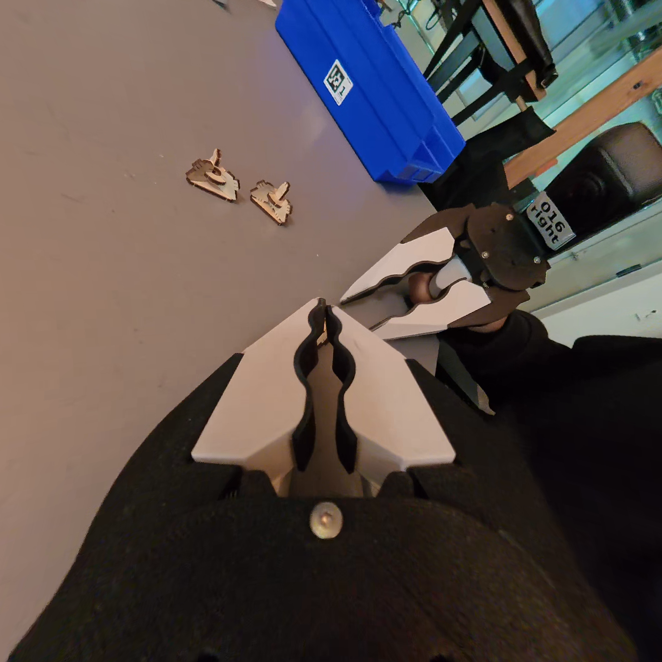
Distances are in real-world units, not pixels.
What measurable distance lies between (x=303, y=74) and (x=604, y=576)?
59.6cm

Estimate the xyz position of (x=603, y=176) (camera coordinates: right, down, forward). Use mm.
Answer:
(143, -82, 146)

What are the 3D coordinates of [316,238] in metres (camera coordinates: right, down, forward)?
(-0.013, -0.082, 0.246)

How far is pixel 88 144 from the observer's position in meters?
0.14

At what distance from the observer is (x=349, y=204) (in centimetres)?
31.8

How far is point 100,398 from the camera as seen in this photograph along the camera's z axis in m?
0.10

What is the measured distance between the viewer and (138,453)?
0.07 metres

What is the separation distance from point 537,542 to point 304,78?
1.728 feet

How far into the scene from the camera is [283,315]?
0.603ft

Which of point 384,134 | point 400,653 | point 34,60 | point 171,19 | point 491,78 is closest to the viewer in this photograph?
point 400,653

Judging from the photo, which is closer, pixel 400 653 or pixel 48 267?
pixel 400 653

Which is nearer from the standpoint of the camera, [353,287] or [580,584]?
[580,584]

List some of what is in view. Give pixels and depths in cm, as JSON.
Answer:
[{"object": "blue bin", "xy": [369, 89], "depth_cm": 35.5}]

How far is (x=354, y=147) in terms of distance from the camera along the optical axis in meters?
0.40

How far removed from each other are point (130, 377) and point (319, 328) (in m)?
0.08

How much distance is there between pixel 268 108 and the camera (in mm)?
287

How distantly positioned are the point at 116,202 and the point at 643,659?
0.36 metres

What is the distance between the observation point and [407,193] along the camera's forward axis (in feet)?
1.61
